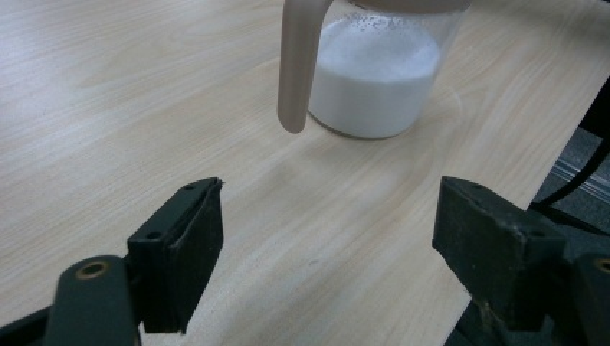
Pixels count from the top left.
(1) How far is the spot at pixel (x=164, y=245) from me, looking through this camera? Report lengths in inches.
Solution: 2.5 inches
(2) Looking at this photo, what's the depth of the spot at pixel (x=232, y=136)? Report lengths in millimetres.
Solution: 188 millimetres
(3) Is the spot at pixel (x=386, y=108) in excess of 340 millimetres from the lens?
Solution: no
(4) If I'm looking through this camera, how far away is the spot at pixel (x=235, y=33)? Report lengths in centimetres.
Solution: 26.3 centimetres
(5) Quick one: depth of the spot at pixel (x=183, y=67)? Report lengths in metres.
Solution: 0.227 metres
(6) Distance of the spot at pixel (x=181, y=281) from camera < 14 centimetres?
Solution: yes
